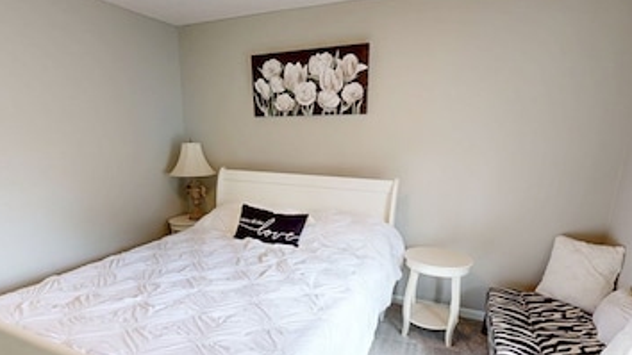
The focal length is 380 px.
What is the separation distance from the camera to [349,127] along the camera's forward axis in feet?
10.2

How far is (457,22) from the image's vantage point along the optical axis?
2788mm

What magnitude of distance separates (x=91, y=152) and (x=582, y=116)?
3.30m

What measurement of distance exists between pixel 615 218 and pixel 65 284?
3.24 metres

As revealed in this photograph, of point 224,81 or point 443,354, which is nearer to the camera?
point 443,354

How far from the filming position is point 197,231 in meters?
2.89

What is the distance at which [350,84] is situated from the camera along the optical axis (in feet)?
9.90

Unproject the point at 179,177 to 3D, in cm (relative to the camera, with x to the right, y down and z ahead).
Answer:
(-133, 3, 359)

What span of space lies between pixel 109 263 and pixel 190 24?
2.28m

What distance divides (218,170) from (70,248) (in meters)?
1.42

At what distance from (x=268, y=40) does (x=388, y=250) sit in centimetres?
192

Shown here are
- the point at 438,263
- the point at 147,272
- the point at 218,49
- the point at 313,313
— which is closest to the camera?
the point at 313,313

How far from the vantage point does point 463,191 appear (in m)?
2.87

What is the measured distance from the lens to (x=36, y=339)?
120 cm

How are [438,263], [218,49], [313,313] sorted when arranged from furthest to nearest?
[218,49] → [438,263] → [313,313]

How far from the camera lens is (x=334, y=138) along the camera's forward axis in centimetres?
316

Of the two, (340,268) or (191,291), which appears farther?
(340,268)

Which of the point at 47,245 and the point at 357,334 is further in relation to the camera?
the point at 47,245

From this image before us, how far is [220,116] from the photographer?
11.5ft

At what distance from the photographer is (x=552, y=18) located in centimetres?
262

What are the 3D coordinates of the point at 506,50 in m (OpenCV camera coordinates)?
(1.18, -0.76, 2.71)

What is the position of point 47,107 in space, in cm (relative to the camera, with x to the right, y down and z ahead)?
(-177, -44, 243)

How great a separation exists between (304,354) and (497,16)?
7.94ft
